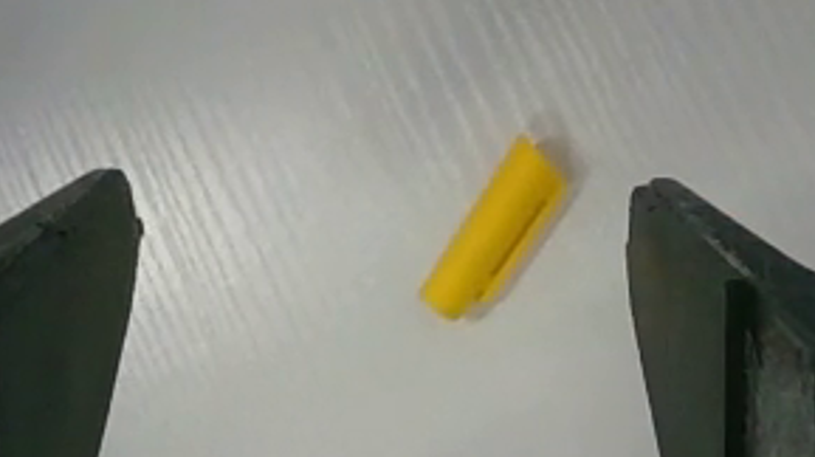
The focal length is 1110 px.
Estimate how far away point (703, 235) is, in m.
0.115
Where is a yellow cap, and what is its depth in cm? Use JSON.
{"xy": [525, 190], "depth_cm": 23.6}
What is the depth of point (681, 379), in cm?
12.0
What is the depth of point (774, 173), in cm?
23.0
